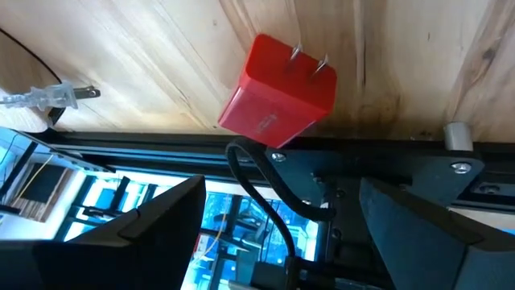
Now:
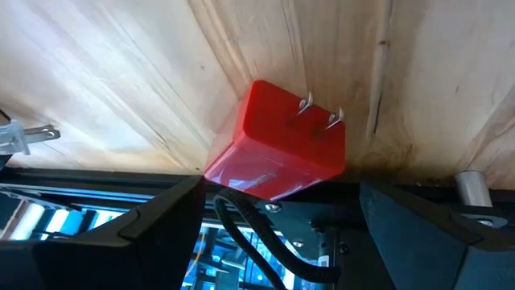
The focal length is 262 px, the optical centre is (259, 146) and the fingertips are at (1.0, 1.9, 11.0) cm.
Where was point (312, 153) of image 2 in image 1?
[304, 94]
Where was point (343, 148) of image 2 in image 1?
[333, 91]
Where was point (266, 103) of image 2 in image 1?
[266, 53]
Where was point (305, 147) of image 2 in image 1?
[298, 89]
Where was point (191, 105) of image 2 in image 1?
[207, 62]
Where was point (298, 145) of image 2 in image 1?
[292, 87]
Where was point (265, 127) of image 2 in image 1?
[265, 72]
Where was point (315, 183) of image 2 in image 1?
[311, 124]
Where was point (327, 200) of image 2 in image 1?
[325, 148]
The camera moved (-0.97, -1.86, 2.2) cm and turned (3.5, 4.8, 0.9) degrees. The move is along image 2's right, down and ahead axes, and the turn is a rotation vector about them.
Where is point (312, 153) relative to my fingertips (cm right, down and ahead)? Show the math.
Match in image 1: (304, 94)
Lens distortion: small
Without the rotation = (304, 94) rotated by (-3.5, -4.8, -0.9) degrees = (281, 110)
Disparity in y = 110 - 153 = -43 px
Pixels from centre = 110 - 146 = -36 px
Depth = (focal length * move down - pixels from centre * move ahead) / disparity = (262 * (-1.86) - (-36) * 2.2) / (-43) = (-487.32 - (-79.2)) / (-43) = -408.12 / (-43) = 9.5 cm
Right of the camera = (x - centre x) * depth / focal length = (312 - 259) * 9.5 / 262 = 1.9 cm
Down from the camera = (y - centre y) * depth / focal length = (153 - 146) * 9.5 / 262 = 0.3 cm
From the fingertips = (right, down, depth) - fingertips = (1.9, 0.3, 9.5) - (1.0, 1.9, 11.0) = (0.9, -1.6, -1.5) cm
Between the fingers? no
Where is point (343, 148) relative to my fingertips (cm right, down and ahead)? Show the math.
Match in image 1: (333, 91)
Lens distortion: small
Without the rotation = (333, 91) rotated by (-3.5, -4.8, -0.9) degrees = (308, 107)
Disparity in y = 107 - 148 = -41 px
Pixels from centre = 107 - 146 = -39 px
Depth = (focal length * move down - pixels from centre * move ahead) / disparity = (262 * (-1.86) - (-39) * 2.2) / (-41) = (-487.32 - (-85.8)) / (-41) = -401.52 / (-41) = 9.8 cm
Right of the camera = (x - centre x) * depth / focal length = (343 - 259) * 9.8 / 262 = 3.1 cm
Down from the camera = (y - centre y) * depth / focal length = (148 - 146) * 9.8 / 262 = 0.1 cm
From the fingertips = (right, down, depth) - fingertips = (3.1, 0.1, 9.8) - (1.0, 1.9, 11.0) = (2.1, -1.8, -1.2) cm
Between the fingers? no
